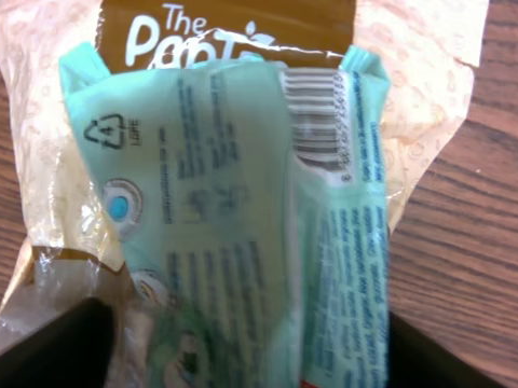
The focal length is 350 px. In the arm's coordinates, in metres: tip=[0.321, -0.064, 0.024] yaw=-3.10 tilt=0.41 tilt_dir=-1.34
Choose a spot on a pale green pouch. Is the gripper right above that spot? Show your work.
Pale green pouch: pixel (232, 172)
Where the gripper would land: (226, 318)
Gap right in the picture ≈ 0.003 m
Gap up in the picture ≈ 0.039 m
Picture right, in the arm's axes = (cos(yaw), sin(yaw)) = (cos(-3.10), sin(-3.10)) = (-0.999, -0.042)
Picture up, in the arm's axes = (-sin(yaw), cos(yaw)) = (0.042, -0.999)
Move = gap right × picture right + gap up × picture up = 0.003 × (-0.999, -0.042) + 0.039 × (0.042, -0.999) = (-0.001, -0.039) m
Target = tip + move = (0.321, -0.064) + (-0.001, -0.039) = (0.320, -0.103) m
Length of the move = √((-0.001)² + (-0.039)²) = 0.039 m
Lined up (within 0.02 m)? 0.039 ≥ 0.02, so no
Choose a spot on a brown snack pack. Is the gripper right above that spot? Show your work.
Brown snack pack: pixel (424, 38)
Where the gripper would land: (226, 318)
Gap right in the picture ≈ 0.058 m
Gap up in the picture ≈ 0.082 m
Picture right, in the arm's axes = (cos(yaw), sin(yaw)) = (cos(-3.10), sin(-3.10)) = (-0.999, -0.042)
Picture up, in the arm's axes = (-sin(yaw), cos(yaw)) = (0.042, -0.999)
Move = gap right × picture right + gap up × picture up = 0.058 × (-0.999, -0.042) + 0.082 × (0.042, -0.999) = (-0.054, -0.084) m
Target = tip + move = (0.321, -0.064) + (-0.054, -0.084) = (0.267, -0.148) m
Length of the move = √((-0.054)² + (-0.084)²) = 0.100 m
Lined up (within 0.02 m)? 0.100 ≥ 0.02, so no
